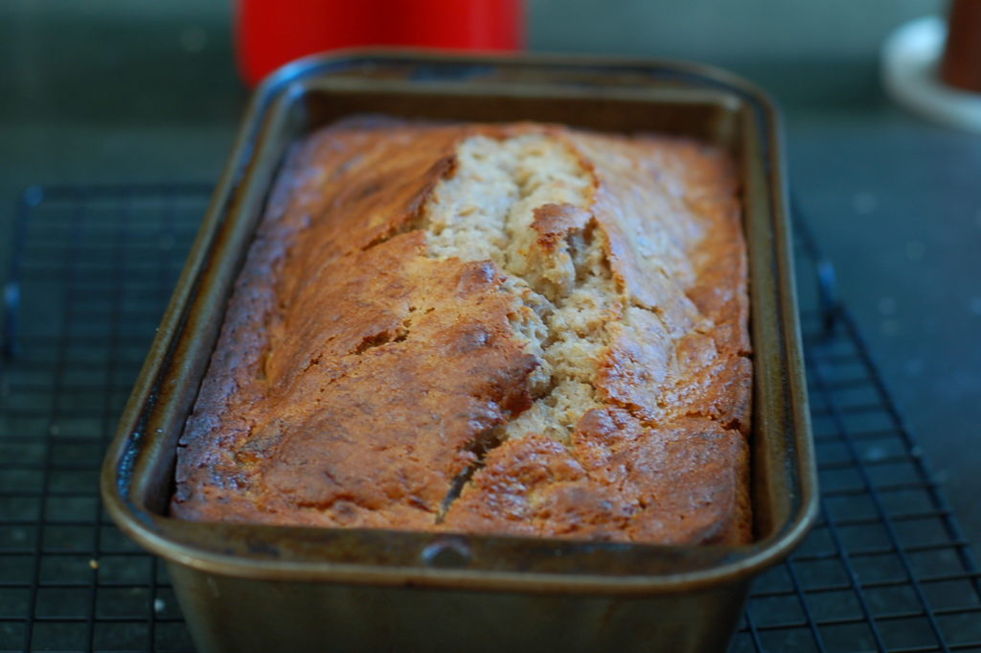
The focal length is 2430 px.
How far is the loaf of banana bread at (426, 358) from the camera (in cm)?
48.3
